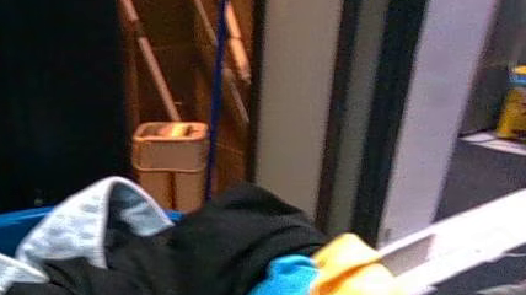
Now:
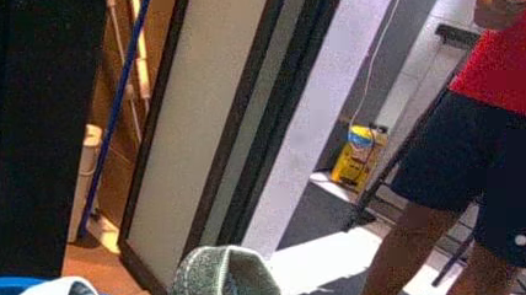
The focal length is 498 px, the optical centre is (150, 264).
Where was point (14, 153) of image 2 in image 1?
[33, 55]
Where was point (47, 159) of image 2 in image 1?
[78, 62]
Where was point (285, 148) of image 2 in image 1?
[419, 78]
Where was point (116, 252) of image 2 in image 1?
hidden
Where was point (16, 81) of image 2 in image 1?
out of view
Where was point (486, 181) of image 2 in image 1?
out of view
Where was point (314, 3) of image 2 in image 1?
out of view
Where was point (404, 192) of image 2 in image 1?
out of view
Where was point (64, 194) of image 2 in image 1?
[112, 110]
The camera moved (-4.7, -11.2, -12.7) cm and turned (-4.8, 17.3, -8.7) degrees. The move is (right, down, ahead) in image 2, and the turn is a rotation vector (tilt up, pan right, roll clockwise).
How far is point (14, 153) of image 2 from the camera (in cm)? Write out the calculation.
Same point in image 1: (33, 55)
Lens distortion: small
Corrected for the turn = (33, 55) rotated by (4.8, -17.3, 8.7) degrees = (-108, -56)
Disparity in y = -56 - 153 = -209 px
Pixels from centre = -56 - 264 = -320 px
Depth = (focal length * move down - pixels from centre * move ahead) / disparity = (498 * (-11.2) - (-320) * (-12.7)) / (-209) = (-5577.6 - 4064) / (-209) = -9641.6 / (-209) = 46.1 cm
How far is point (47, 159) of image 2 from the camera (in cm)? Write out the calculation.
Same point in image 1: (78, 62)
Lens distortion: small
Corrected for the turn = (78, 62) rotated by (4.8, -17.3, 8.7) degrees = (-53, -31)
Disparity in y = -31 - 159 = -190 px
Pixels from centre = -31 - 264 = -295 px
Depth = (focal length * move down - pixels from centre * move ahead) / disparity = (498 * (-11.2) - (-295) * (-12.7)) / (-190) = (-5577.6 - 3746.5) / (-190) = -9324.1 / (-190) = 49.1 cm
